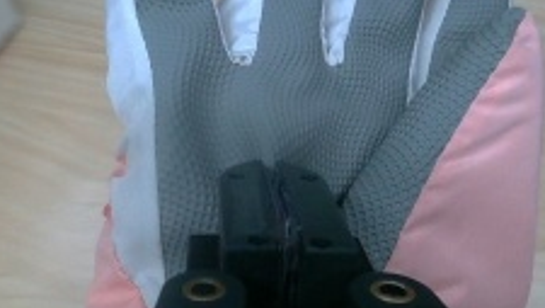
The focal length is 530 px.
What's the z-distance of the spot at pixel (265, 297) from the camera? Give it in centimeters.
roughly 8.2 centimeters
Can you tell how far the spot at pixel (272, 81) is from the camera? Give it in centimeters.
roughly 14.0 centimeters
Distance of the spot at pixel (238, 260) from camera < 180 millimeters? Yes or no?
yes
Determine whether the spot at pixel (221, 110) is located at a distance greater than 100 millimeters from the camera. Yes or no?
yes
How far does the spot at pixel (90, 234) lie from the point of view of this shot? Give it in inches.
roughly 9.9 inches
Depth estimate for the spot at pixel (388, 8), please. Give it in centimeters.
roughly 15.5 centimeters
